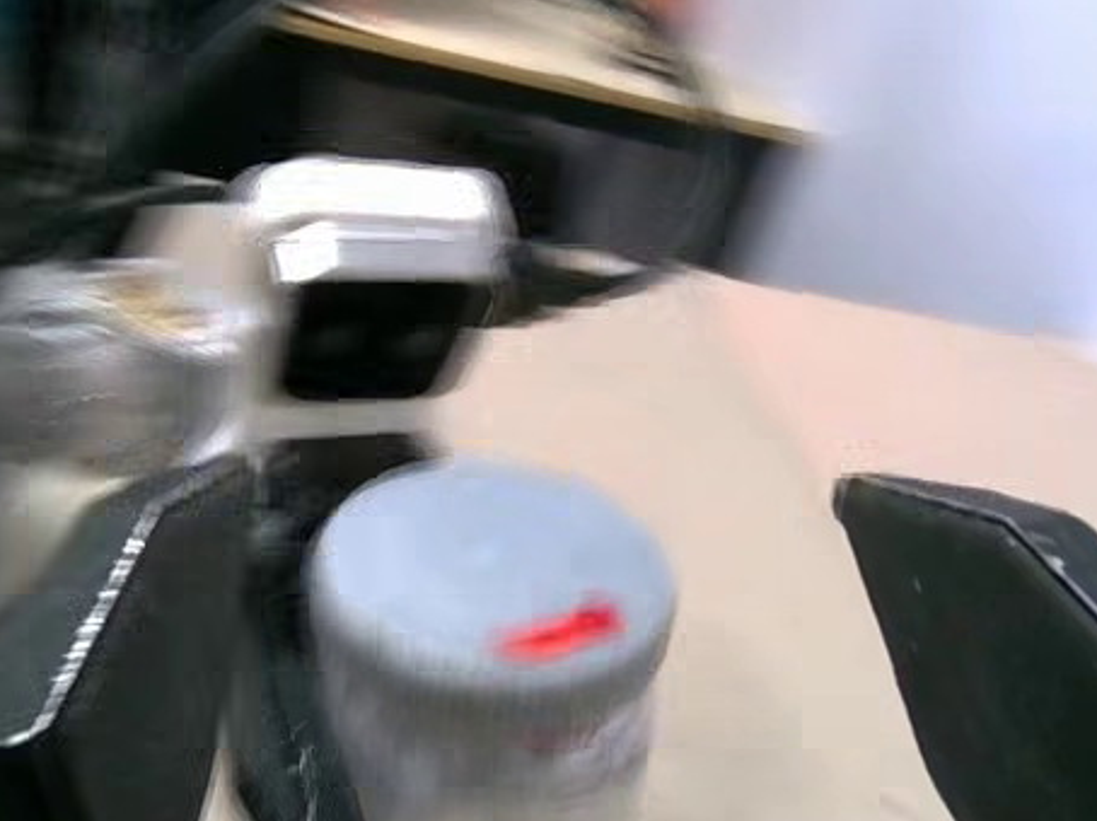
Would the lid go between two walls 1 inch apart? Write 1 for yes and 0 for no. 0
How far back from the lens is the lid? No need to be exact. Measured from the camera, the lid is 5 inches away.
